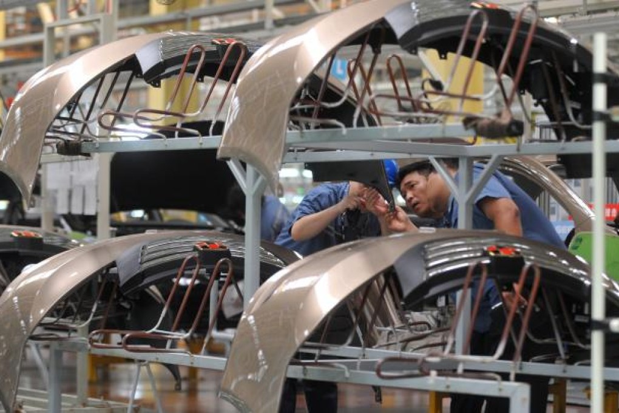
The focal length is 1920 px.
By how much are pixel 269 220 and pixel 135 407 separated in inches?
144

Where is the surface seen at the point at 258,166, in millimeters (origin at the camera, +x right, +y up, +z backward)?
(-175, 136, -6557)

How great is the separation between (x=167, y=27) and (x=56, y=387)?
12842 mm

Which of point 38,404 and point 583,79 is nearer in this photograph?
point 583,79

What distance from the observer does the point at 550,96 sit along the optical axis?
684 cm

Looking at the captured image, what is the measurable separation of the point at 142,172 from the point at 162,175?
168 millimetres

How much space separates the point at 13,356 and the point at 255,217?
1.21 m

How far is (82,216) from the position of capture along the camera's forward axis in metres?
15.3

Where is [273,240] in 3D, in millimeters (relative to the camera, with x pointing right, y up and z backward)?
(-254, -241, -13747)

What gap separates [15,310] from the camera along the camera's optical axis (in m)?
8.18

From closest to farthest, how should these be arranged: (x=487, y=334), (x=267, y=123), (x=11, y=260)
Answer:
(x=267, y=123)
(x=487, y=334)
(x=11, y=260)

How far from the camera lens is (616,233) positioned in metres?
9.49

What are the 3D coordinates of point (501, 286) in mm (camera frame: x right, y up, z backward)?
(708, -294, -7076)

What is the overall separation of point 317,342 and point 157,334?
934mm

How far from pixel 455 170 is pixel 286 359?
219 centimetres

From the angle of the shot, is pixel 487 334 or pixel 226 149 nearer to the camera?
pixel 226 149

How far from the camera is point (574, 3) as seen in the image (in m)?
12.8

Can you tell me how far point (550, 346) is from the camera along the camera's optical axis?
289 inches

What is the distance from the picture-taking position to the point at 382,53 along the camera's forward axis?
15.0m

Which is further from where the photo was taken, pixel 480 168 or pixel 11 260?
pixel 11 260

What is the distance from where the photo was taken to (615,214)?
12350 millimetres

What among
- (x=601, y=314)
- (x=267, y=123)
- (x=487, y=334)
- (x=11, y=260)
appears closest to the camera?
(x=601, y=314)

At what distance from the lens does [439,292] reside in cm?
621
